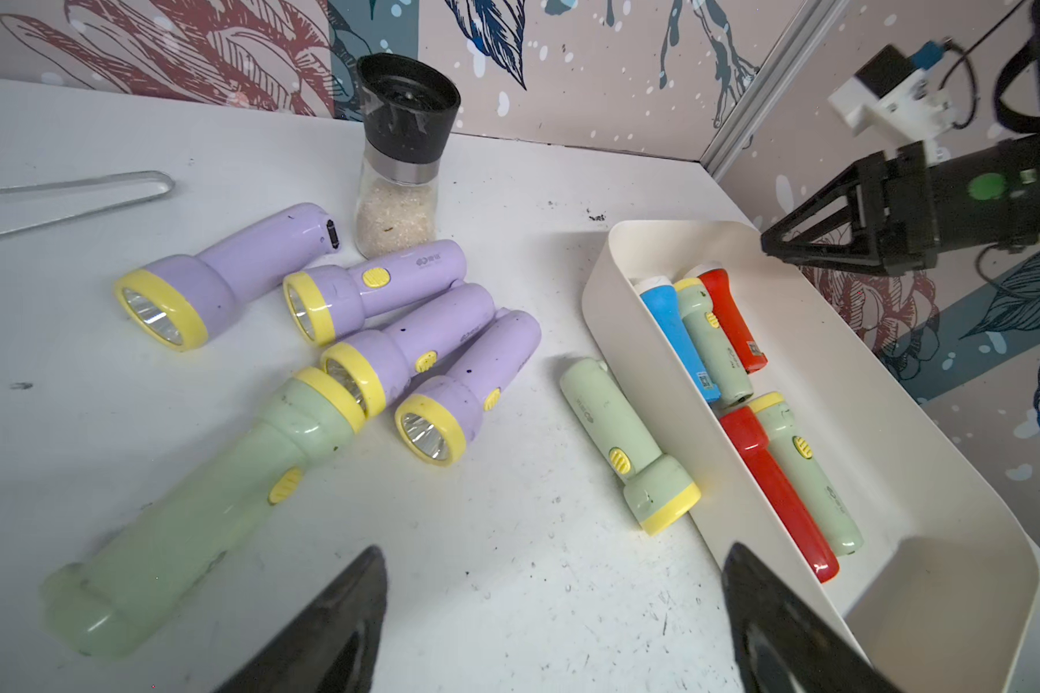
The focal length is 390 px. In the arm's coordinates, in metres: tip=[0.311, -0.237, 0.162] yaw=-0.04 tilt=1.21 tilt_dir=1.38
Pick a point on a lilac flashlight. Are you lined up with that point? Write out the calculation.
Lilac flashlight: at (182, 297)
Going straight down, the gripper lands at: (444, 633)
Error right in the image: about -0.167 m
Error up in the image: about 0.125 m
Image right, in the arm's axes = (cos(yaw), sin(yaw)) = (cos(-0.04), sin(-0.04)) = (0.999, -0.040)
Image up, in the arm's axes = (-sin(yaw), cos(yaw)) = (0.040, 0.999)
Move = error right * image right + error up * image up = -0.167 * (0.999, -0.040) + 0.125 * (0.040, 0.999) = (-0.162, 0.132) m
Target = tip + move = (0.311, -0.237) + (-0.162, 0.132) = (0.149, -0.105) m
Distance to move = sqrt((-0.162)^2 + 0.132^2) = 0.209 m
Lined up (within 0.02 m)? 0.209 >= 0.02, so no
